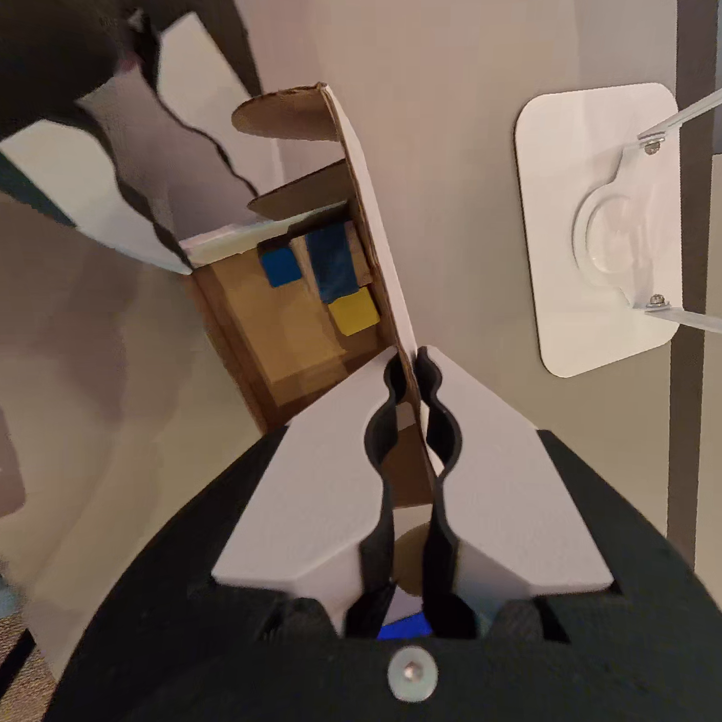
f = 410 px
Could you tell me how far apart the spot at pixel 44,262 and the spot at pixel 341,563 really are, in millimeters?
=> 280mm
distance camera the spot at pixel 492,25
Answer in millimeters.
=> 305mm
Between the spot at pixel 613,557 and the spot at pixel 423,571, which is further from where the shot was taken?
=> the spot at pixel 423,571
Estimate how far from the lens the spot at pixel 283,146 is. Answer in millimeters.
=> 286mm
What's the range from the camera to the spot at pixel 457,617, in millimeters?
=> 329mm
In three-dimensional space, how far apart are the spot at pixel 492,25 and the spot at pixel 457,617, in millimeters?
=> 460mm
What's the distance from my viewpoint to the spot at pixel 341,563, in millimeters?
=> 66mm
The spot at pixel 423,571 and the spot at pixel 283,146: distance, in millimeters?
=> 345mm
